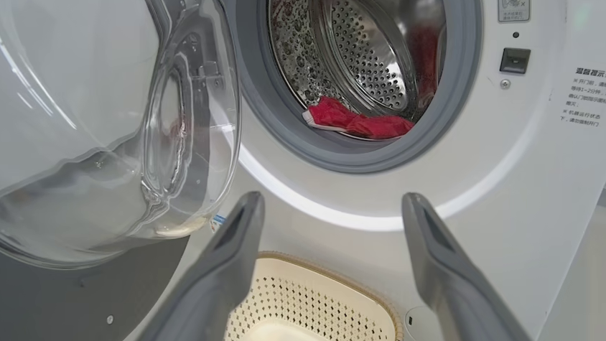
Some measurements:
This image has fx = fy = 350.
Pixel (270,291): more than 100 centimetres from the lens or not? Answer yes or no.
no
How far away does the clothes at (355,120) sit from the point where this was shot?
approx. 52.9 centimetres
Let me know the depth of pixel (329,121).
approx. 52.2 centimetres
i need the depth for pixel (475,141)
approx. 34.9 centimetres
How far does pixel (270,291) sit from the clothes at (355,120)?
approx. 31.1 centimetres
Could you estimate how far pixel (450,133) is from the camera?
approx. 36.1 centimetres
